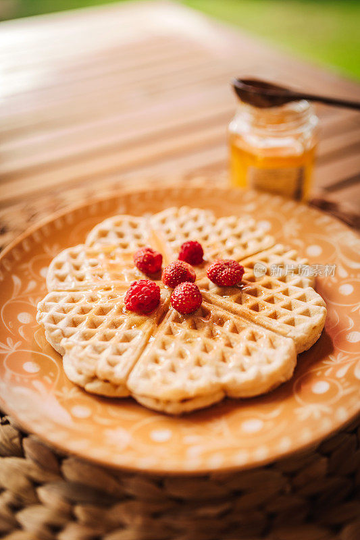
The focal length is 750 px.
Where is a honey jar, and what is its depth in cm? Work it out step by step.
Location: (273, 148)
Opposite edges: (273, 106), (275, 192)
Size in the image = sqrt((275 - 273)^2 + (192 - 106)^2) = 86 px
Physical size: about 6.8 cm
Depth = focal length * physical size / size in the image = 750 * 6.8 / 86 = 59.3 cm
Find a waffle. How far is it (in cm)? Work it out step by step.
Location: (169, 338)
Opposite edges: (39, 312), (325, 316)
Size in the image = sqrt((325 - 39)^2 + (316 - 312)^2) = 286 px
Physical size: about 18.3 cm
Depth = focal length * physical size / size in the image = 750 * 18.3 / 286 = 48.0 cm
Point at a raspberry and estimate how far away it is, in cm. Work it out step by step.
Location: (225, 273)
Opposite edges: (206, 273), (243, 273)
Size in the image = 243 - 206 = 37 px
Physical size: about 2.5 cm
Depth = focal length * physical size / size in the image = 750 * 2.5 / 37 = 50.7 cm
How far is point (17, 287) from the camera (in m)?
0.51
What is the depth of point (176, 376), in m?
0.44
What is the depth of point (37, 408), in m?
0.43
